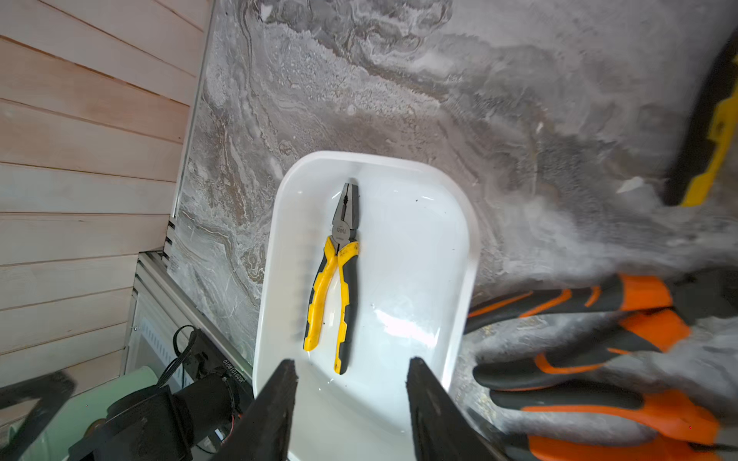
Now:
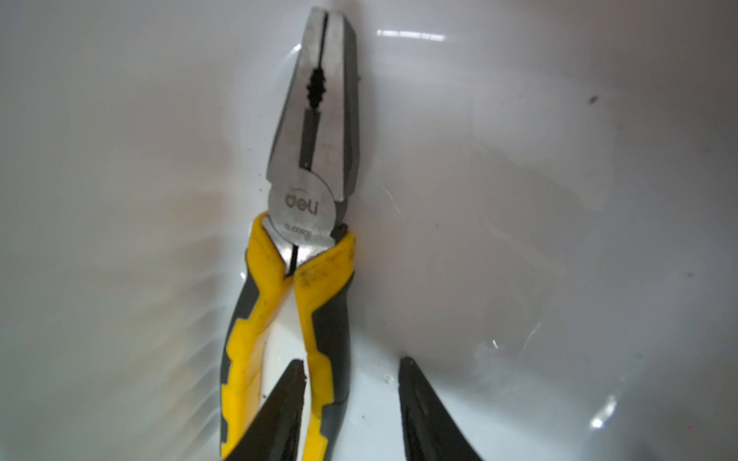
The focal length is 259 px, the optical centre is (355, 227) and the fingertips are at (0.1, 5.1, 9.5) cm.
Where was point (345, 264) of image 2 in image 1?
[353, 249]
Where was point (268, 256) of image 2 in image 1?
[331, 248]
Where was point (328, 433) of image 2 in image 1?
[347, 321]
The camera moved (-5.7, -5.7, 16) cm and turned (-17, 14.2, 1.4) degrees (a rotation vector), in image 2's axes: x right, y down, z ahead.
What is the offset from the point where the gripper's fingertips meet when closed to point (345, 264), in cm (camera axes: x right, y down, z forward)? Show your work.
Match in image 1: (353, 249)
Lens distortion: small, but non-square pixels can throw off triangulation
Depth ~ 7.6 cm
Right of the camera = (x - centre x) * depth / focal length = (345 - 355) * 7.6 / 259 = -0.3 cm
Down from the camera = (y - centre y) * depth / focal length = (264 - 227) * 7.6 / 259 = 1.1 cm
Offset = (right, down, depth) - fingertips = (-0.3, 1.1, 7.6) - (0.1, 5.1, 9.5) = (-0.4, -4.0, -1.9) cm
Between the fingers? no
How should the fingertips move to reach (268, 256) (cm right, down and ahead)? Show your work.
Match in image 1: (331, 248)
Lens distortion: small, but non-square pixels can throw off triangulation
Depth ~ 7.6 cm
Right of the camera = (x - centre x) * depth / focal length = (268 - 355) * 7.6 / 259 = -2.6 cm
Down from the camera = (y - centre y) * depth / focal length = (256 - 227) * 7.6 / 259 = 0.9 cm
Offset = (right, down, depth) - fingertips = (-2.6, 0.9, 7.6) - (0.1, 5.1, 9.5) = (-2.7, -4.2, -1.9) cm
Between the fingers? no
